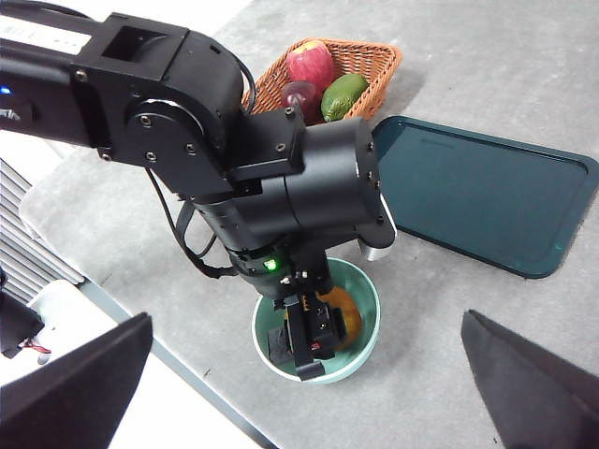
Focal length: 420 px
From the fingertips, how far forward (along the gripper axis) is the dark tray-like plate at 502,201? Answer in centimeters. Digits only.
32.6
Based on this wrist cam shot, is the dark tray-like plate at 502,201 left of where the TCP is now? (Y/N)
N
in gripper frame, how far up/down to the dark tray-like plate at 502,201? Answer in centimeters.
down by 7.0
